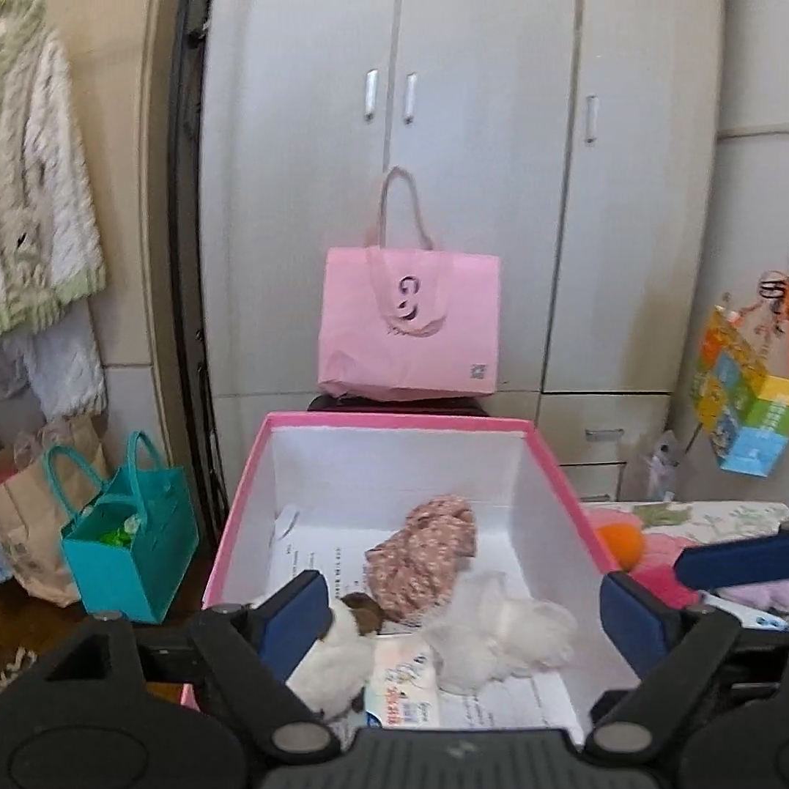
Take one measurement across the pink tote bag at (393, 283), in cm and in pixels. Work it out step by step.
Real span: about 30.9 cm
Endpoints: (324, 281), (499, 287)
Span in the image = sqrt((499 - 324)^2 + (287 - 281)^2) = 175 px
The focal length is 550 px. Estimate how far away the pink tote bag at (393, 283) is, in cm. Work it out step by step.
Depth = focal length * real span / span in the image = 550 * 30.9 / 175 = 97.1 cm
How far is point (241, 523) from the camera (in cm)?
29.4
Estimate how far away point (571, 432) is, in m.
1.246
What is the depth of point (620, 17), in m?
0.800
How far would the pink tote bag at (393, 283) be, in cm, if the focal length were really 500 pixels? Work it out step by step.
Depth = focal length * real span / span in the image = 500 * 30.9 / 175 = 88.3 cm
